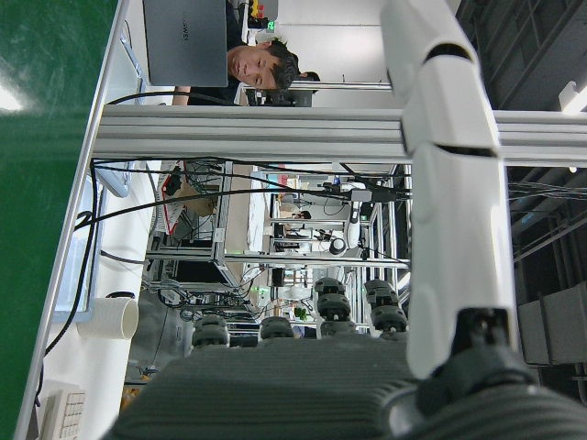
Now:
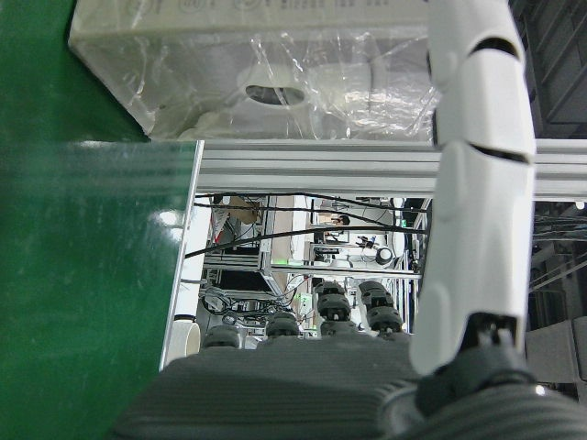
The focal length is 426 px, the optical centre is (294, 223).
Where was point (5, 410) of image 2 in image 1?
out of view
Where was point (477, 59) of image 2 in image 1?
moved
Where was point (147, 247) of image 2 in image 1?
[30, 176]
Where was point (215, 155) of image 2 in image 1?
[130, 121]
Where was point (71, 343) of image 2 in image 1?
out of view
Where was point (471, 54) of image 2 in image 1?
moved
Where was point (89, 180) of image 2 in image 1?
out of view
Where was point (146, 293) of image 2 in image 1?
[30, 217]
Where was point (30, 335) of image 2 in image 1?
out of view
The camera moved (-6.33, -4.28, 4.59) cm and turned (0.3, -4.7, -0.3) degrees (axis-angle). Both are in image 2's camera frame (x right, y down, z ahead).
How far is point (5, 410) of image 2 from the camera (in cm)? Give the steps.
In image 1: out of view, so can't triangulate
Estimated depth ~ 13.9 cm
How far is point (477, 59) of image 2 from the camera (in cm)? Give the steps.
In image 1: it moved, so can't triangulate
Estimated depth ~ 8.1 cm
